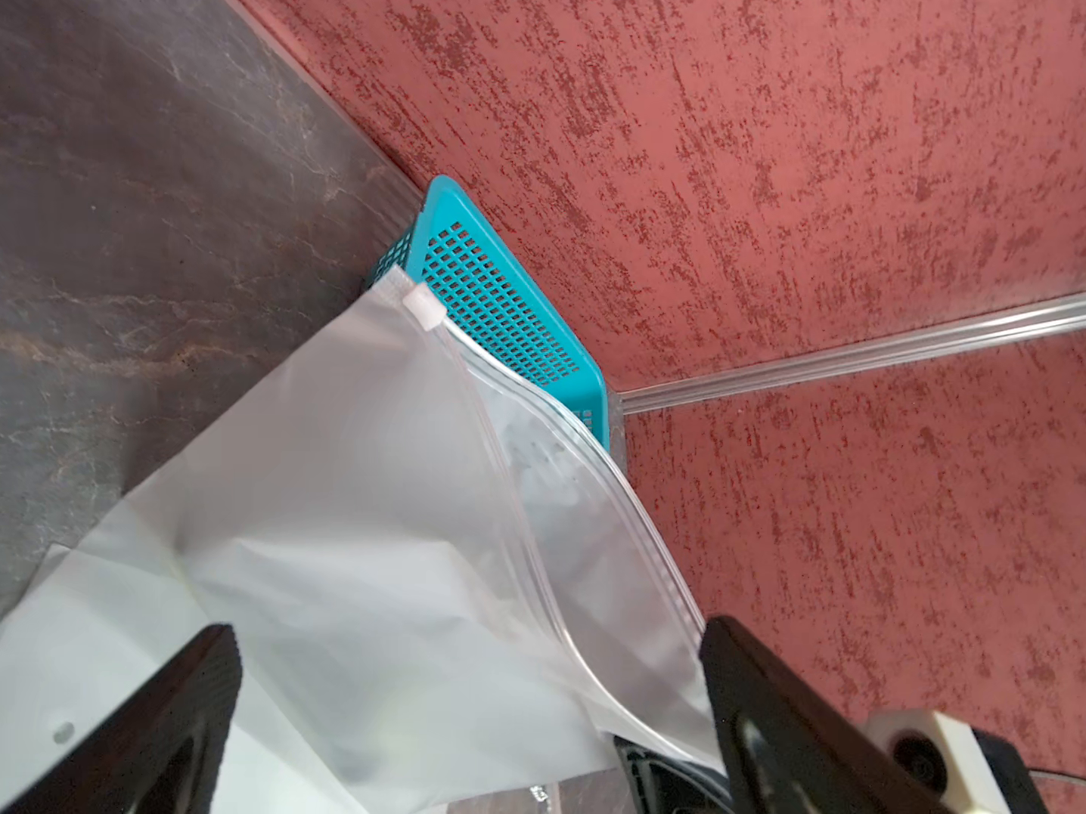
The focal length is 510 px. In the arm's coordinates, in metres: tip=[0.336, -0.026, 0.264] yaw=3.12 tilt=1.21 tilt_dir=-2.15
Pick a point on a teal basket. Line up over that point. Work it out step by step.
Teal basket: at (452, 252)
Where the gripper would land: (14, 630)
Error right in the image ≈ 0.217 m
Error up in the image ≈ 0.290 m
Image right, in the arm's axes = (cos(yaw), sin(yaw)) = (cos(3.12), sin(3.12)) = (-1.000, 0.022)
Image up, in the arm's axes = (-sin(yaw), cos(yaw)) = (-0.022, -1.000)
Move = error right × image right + error up × image up = 0.217 × (-1.000, 0.022) + 0.290 × (-0.022, -1.000) = (-0.223, -0.285) m
New position = tip + move = (0.336, -0.026) + (-0.223, -0.285) = (0.113, -0.311) m
Length of the move = √((-0.223)² + (-0.285)²) = 0.362 m
Lined up before moving (within 0.02 m)? 0.362 ≥ 0.02, so no
